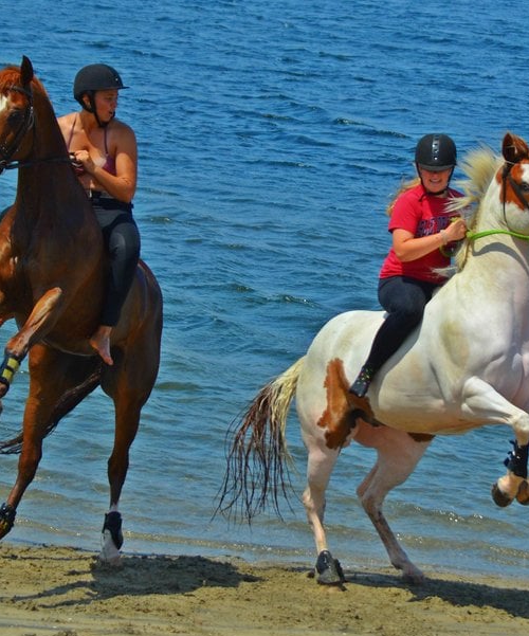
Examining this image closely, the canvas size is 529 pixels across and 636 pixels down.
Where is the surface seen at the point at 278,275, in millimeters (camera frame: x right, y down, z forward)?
(166, -491, 33029)

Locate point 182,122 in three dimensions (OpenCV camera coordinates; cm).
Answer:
(-139, -332, 4827)

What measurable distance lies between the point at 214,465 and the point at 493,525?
2.66m

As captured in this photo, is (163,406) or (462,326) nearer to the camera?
(462,326)

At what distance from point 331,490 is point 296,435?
7.84 ft

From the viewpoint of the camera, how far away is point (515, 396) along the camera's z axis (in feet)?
51.0

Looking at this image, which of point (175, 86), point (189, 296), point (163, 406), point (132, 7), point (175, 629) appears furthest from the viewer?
point (132, 7)

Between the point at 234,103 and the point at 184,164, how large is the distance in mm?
9654

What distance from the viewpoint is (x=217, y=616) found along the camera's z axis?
15007 millimetres

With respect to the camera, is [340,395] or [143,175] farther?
[143,175]

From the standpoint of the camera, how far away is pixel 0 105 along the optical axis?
49.8ft

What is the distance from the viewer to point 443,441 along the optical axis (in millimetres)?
23940

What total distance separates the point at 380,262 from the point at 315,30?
119ft

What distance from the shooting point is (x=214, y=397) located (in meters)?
25.2

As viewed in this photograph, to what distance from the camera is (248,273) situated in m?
33.0

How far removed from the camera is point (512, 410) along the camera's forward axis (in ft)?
49.2

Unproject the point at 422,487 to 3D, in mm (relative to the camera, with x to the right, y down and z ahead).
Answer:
(1207, 1292, 21722)

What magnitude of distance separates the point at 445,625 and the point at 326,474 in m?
2.51

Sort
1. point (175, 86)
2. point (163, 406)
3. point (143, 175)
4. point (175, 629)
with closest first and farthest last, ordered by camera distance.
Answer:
point (175, 629), point (163, 406), point (143, 175), point (175, 86)

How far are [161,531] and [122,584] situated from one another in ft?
10.6

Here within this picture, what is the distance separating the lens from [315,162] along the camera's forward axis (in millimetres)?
44552

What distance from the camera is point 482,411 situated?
601 inches

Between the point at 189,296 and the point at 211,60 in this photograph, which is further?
the point at 211,60
